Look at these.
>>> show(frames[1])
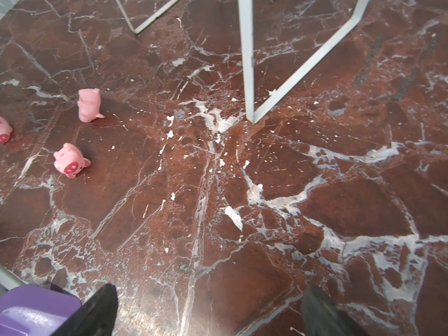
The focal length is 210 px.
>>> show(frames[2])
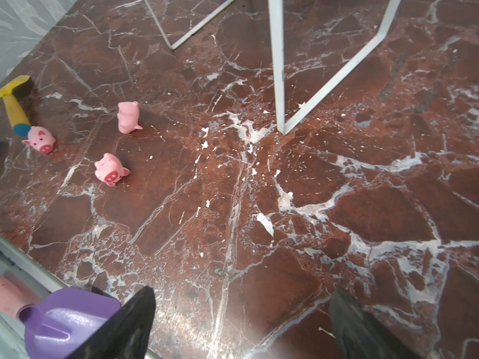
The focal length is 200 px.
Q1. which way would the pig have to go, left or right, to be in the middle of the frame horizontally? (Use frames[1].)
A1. right

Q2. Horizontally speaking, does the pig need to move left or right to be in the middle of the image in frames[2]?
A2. right

